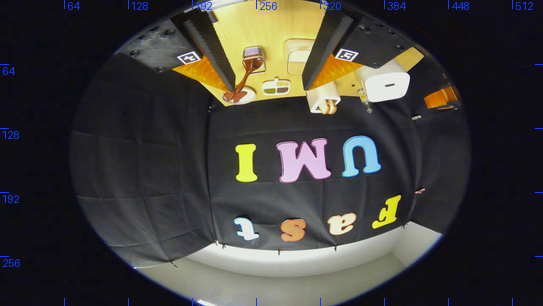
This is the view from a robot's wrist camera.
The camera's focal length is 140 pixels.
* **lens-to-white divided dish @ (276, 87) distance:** 67.6 centimetres
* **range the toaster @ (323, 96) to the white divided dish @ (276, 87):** 26.2 centimetres
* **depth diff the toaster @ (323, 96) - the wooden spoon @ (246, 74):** 17.3 centimetres
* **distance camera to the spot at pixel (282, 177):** 92.0 centimetres
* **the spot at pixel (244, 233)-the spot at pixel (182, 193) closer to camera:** the spot at pixel (182, 193)
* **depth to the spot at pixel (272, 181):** 93.5 centimetres
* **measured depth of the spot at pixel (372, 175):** 75.5 centimetres
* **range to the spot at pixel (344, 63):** 7.3 centimetres
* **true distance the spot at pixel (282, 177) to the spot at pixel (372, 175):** 67.0 centimetres
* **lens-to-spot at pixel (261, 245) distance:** 94.3 centimetres
